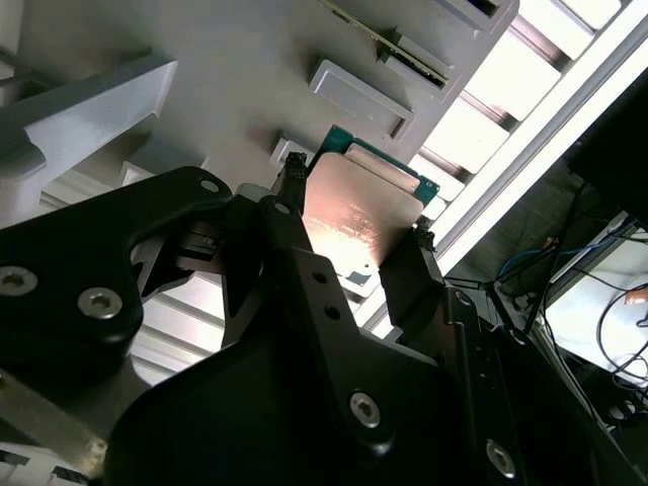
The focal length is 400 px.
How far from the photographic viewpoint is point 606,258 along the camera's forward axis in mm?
1142

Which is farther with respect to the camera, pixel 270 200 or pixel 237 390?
pixel 270 200

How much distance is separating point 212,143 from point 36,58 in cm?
10.1

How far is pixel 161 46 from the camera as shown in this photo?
0.691 feet

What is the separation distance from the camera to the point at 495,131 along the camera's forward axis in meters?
0.239

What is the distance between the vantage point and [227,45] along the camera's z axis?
0.689 ft

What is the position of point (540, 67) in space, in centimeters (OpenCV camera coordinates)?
(12.0, -9.6, 22.0)

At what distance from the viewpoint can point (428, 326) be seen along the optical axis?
4.55 inches

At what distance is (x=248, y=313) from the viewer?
0.317 ft

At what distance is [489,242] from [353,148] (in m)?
1.285

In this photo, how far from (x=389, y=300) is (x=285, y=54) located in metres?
0.144

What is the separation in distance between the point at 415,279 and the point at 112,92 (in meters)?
0.138

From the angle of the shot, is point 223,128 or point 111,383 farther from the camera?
point 223,128

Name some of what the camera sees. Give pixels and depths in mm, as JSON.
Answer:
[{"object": "cpu", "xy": [359, 208], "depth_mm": 145}]

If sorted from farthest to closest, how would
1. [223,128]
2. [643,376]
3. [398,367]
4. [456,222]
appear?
[643,376] → [456,222] → [223,128] → [398,367]

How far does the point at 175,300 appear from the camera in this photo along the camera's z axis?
0.315 m

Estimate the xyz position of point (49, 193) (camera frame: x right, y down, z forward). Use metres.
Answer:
(-0.183, -0.032, 0.266)

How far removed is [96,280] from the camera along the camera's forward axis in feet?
0.219
